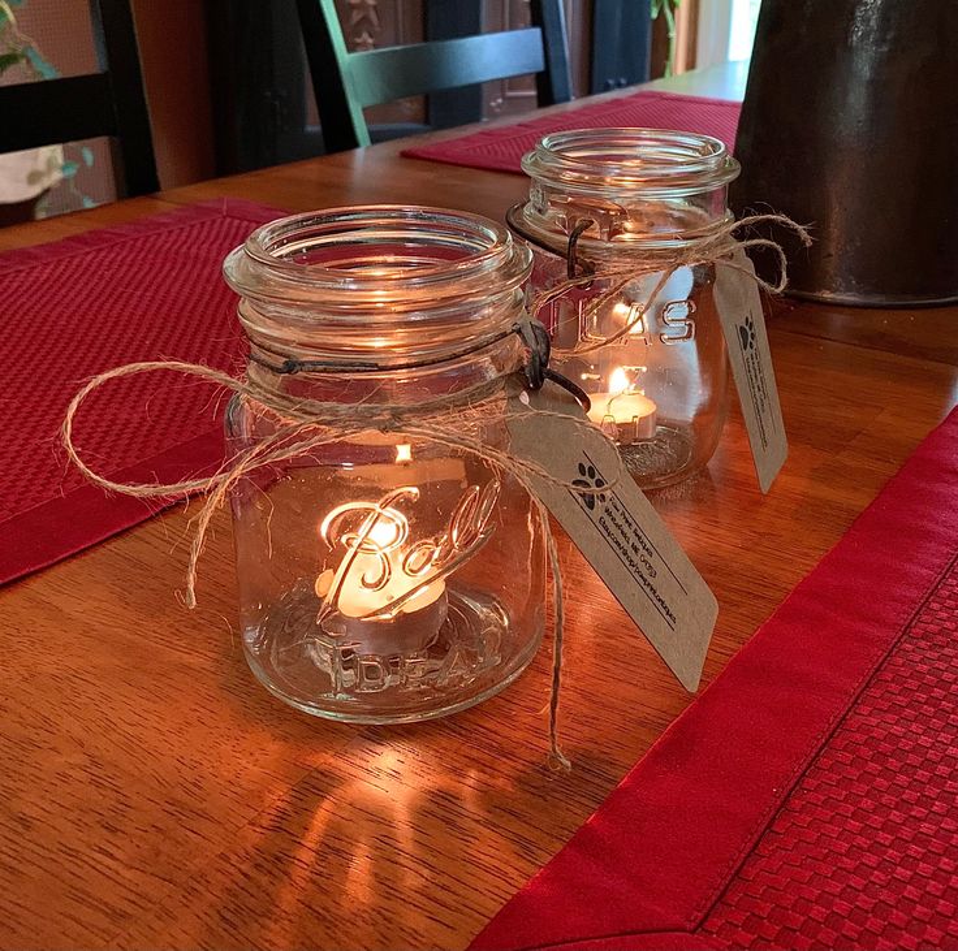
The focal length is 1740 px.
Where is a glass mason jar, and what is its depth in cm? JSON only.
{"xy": [380, 502], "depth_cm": 50.6}
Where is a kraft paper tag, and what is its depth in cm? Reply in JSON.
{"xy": [616, 527], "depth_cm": 47.9}
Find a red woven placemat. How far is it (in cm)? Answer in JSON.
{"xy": [587, 117], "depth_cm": 125.4}
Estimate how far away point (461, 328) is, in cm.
46.5
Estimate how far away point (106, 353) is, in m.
0.73
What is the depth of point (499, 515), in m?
0.53
